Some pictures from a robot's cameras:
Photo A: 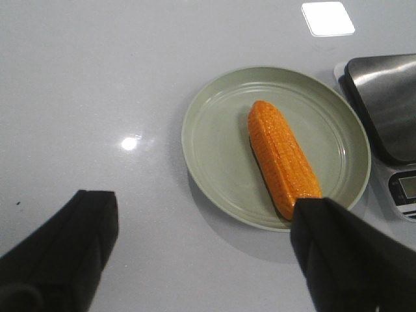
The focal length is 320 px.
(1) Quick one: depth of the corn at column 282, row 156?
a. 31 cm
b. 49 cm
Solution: a
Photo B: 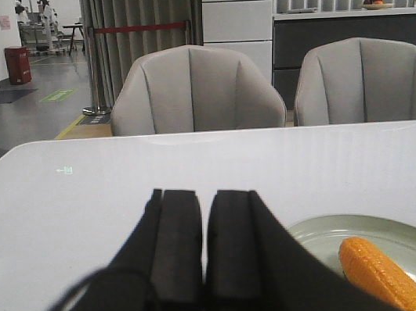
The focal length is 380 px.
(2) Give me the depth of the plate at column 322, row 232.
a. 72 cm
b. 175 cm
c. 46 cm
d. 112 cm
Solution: c
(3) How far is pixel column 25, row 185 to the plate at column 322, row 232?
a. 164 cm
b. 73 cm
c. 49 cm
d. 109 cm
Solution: c
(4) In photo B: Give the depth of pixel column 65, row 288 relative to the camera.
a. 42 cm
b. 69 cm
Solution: a
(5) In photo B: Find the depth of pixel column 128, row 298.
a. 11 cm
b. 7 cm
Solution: b
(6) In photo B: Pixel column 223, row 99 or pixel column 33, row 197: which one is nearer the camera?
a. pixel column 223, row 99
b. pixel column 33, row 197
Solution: b
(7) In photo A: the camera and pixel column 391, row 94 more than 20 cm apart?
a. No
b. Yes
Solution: b
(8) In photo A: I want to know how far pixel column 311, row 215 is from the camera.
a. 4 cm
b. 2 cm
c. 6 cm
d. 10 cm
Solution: d
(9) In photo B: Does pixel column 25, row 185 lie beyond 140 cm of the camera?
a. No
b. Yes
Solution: a
